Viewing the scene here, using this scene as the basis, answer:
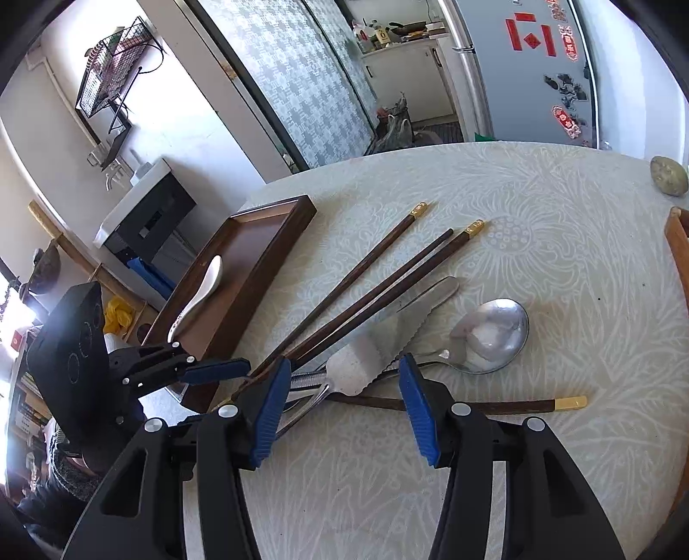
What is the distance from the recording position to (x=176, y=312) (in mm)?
331

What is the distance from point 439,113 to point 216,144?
68.56 inches

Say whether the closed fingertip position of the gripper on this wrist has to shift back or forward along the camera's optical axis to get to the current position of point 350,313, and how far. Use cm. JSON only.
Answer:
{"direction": "forward", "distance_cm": 6.5}

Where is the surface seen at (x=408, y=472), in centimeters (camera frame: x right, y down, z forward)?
(3.6, 10.2, 12.0)

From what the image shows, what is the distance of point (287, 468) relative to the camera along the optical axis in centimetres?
14.8

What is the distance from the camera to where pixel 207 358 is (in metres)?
0.215

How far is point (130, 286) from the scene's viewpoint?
97.9 centimetres

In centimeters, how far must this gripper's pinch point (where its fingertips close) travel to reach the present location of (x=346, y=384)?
3.6

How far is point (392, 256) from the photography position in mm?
229

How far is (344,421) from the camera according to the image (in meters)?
0.156

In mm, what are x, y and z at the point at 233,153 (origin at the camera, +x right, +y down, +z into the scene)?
(-334, -416, 673)

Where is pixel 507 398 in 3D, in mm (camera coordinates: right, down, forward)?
(93, 62, 121)

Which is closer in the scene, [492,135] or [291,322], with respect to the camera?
[291,322]

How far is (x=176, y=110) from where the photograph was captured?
55.2 cm

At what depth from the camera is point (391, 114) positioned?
1524 mm

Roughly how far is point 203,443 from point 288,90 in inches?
47.53

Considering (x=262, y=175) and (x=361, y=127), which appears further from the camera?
(x=361, y=127)

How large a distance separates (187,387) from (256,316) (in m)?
0.102

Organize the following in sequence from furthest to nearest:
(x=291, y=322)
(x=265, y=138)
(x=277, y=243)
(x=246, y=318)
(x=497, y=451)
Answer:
1. (x=265, y=138)
2. (x=277, y=243)
3. (x=246, y=318)
4. (x=291, y=322)
5. (x=497, y=451)

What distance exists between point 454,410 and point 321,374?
11.1 cm

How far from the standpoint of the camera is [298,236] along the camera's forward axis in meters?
0.313

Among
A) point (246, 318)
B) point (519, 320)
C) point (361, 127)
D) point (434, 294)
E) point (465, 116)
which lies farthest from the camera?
point (361, 127)

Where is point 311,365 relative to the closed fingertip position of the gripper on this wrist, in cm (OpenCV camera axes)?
(-2.5, 1.8, 5.8)

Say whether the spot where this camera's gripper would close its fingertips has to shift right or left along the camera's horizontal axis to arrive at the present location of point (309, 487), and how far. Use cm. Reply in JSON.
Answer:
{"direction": "left", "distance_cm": 2.3}

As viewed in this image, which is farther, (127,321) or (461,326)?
(127,321)

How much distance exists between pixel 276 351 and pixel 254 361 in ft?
0.091

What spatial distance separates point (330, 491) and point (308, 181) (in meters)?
0.429
